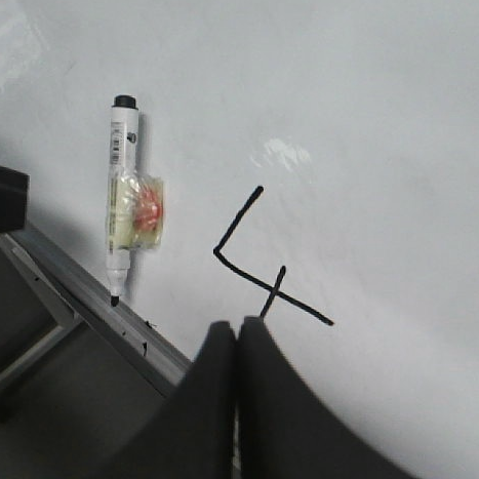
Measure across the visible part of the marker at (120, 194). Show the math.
Actual size ~ 12.8 cm
Edge pixels: (116, 305), (125, 96)
Size in the image = sqrt((125 - 116)**2 + (305 - 96)**2) = 209 px
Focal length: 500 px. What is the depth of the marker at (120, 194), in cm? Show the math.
Depth = focal length * actual size / size in the image = 500 * 12.8 / 209 = 30.6 cm
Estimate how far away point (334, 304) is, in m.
0.252
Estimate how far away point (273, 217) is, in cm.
27.2
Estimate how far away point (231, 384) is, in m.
0.088
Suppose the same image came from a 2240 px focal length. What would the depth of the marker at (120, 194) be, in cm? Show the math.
Depth = focal length * actual size / size in the image = 2240 * 12.8 / 209 = 137.2 cm
